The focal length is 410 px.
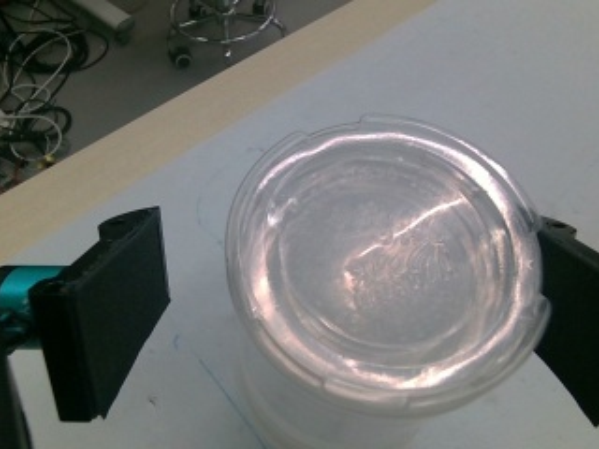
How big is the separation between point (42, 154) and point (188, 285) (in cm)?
109.7

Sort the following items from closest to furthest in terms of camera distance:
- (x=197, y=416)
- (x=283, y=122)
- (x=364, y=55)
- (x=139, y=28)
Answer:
1. (x=197, y=416)
2. (x=283, y=122)
3. (x=364, y=55)
4. (x=139, y=28)

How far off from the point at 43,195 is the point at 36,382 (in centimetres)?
13.9

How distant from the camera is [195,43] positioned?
1.331 meters

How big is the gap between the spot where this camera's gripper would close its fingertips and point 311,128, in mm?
215

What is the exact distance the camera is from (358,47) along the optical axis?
0.361m

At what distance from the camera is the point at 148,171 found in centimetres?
31.0

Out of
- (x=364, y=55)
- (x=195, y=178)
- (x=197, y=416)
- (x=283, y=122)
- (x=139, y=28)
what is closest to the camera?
(x=197, y=416)

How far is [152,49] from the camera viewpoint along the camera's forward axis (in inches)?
52.03

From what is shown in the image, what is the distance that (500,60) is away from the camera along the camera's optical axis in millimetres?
357

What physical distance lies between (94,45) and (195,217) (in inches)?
53.20

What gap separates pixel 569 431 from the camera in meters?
0.216

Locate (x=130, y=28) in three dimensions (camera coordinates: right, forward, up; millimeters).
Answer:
(-560, 1325, 647)

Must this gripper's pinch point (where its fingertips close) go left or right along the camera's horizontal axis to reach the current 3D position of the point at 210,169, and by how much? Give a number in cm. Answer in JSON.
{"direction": "left", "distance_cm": 7.1}

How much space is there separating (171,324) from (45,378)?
7.2cm

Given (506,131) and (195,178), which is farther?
(506,131)

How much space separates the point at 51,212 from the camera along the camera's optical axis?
28.5 centimetres

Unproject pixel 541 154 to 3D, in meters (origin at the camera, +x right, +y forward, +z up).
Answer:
(0.182, 0.307, 0.053)

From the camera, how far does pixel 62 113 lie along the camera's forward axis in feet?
3.856

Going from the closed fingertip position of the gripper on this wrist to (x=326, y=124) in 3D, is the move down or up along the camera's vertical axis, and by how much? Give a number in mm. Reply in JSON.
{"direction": "up", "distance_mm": 85}

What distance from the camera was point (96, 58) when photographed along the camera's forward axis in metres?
1.296

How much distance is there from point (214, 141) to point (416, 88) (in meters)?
0.172

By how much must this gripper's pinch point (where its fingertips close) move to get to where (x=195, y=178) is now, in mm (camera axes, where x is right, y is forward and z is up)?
(-81, 173, 40)

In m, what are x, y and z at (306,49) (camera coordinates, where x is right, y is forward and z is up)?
(0.006, 0.388, 0.168)

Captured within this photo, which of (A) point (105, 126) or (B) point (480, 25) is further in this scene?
(A) point (105, 126)

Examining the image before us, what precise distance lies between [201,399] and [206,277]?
70mm

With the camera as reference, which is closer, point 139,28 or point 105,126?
point 105,126
